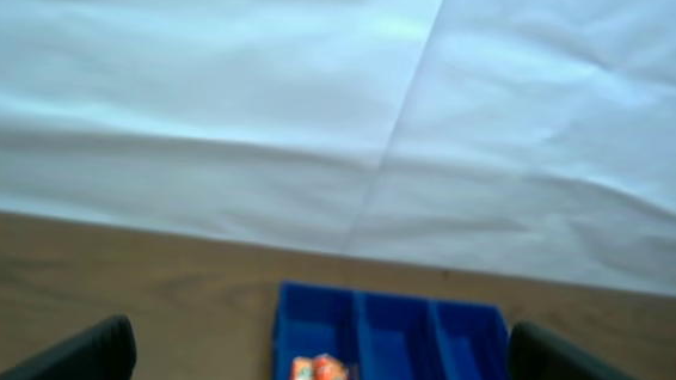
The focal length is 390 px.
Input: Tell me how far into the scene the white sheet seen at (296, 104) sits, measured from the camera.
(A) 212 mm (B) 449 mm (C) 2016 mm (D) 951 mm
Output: B
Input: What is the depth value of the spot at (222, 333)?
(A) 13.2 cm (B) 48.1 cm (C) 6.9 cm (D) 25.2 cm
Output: B
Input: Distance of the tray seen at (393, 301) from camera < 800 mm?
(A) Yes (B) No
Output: A
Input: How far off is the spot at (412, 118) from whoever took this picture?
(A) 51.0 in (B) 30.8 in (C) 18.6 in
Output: C
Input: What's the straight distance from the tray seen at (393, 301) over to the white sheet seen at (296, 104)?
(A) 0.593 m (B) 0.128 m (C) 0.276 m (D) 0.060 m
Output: C
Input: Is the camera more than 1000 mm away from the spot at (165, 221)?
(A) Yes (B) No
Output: B
